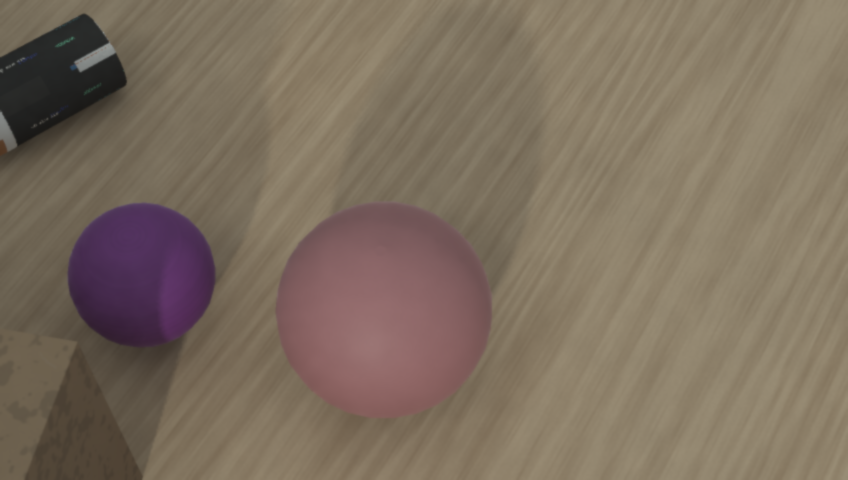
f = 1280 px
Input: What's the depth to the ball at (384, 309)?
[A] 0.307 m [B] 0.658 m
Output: A
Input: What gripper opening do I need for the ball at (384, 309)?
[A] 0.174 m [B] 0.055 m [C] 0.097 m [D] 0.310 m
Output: B
